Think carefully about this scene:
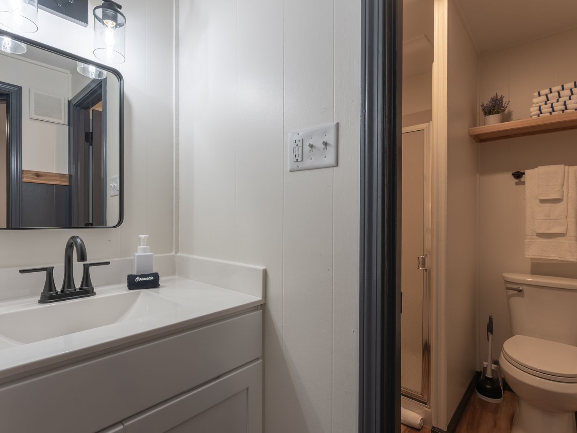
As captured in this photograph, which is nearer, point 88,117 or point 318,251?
point 318,251

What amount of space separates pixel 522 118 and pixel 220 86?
82.8 inches

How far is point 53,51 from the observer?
1008mm

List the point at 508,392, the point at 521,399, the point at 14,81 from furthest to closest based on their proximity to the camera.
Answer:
the point at 508,392 > the point at 521,399 > the point at 14,81

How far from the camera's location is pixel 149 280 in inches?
43.2

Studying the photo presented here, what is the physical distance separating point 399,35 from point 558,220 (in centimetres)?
177

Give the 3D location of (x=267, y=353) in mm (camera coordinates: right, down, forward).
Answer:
(-70, 440, 1009)

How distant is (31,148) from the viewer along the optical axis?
0.97 metres

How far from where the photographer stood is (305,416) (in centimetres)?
91

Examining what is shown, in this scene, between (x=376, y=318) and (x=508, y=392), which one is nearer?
(x=376, y=318)

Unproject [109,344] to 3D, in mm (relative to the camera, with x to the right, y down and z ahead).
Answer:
(-374, 266, 639)

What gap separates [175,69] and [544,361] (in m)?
2.20

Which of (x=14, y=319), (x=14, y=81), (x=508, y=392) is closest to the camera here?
(x=14, y=319)

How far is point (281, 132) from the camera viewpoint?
0.98m

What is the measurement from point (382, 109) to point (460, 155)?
4.29 feet

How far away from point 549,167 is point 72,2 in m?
2.54

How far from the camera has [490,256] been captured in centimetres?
228

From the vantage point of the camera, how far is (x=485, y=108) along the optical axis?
2217mm

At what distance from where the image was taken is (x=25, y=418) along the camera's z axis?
0.53 meters

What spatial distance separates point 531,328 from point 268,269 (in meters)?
1.86

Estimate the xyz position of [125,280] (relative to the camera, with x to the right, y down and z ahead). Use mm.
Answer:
(-629, 247, 1179)

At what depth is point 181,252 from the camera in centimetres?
134

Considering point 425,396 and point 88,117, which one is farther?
point 425,396
